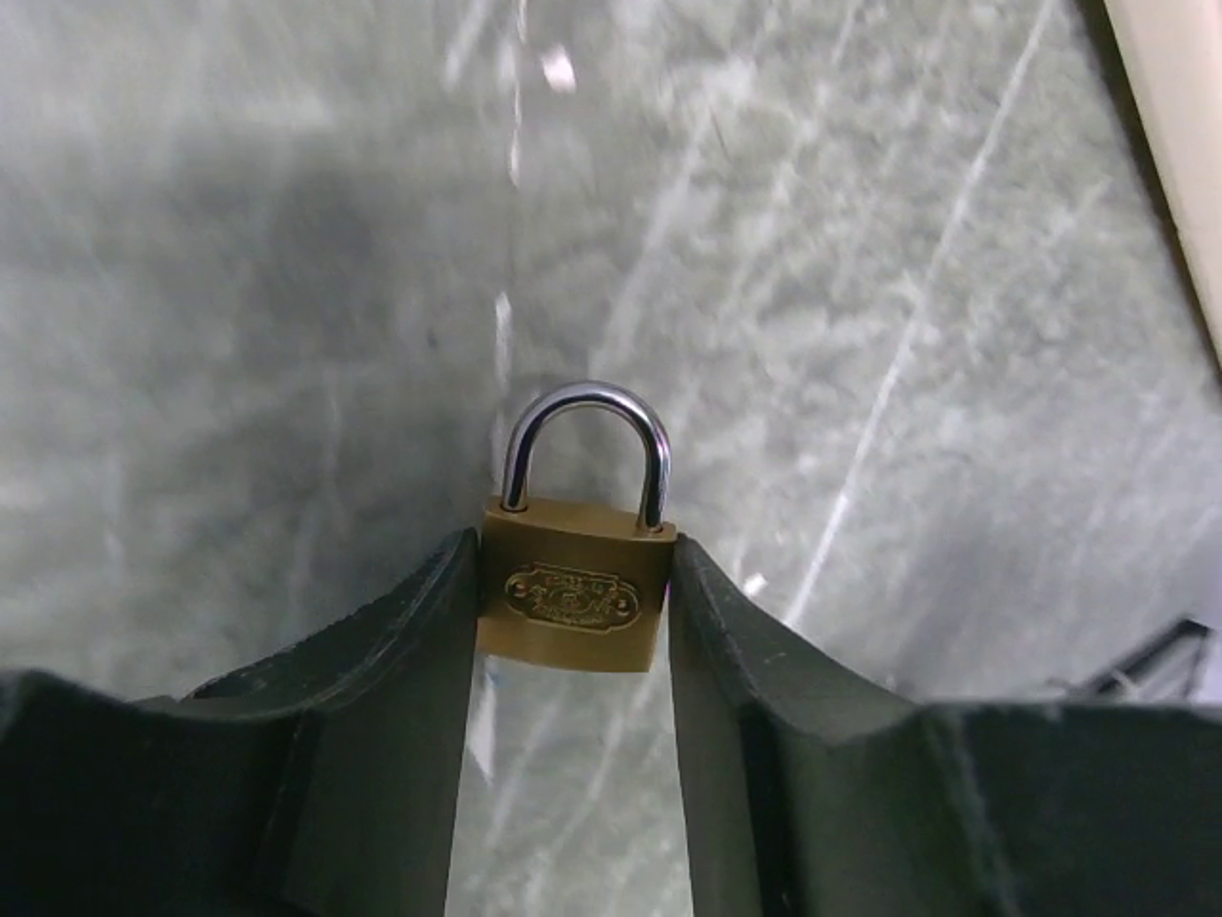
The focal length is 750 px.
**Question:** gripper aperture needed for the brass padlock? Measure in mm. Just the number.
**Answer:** 35

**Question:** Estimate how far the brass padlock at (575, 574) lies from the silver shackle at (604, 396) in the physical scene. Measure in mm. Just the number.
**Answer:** 34

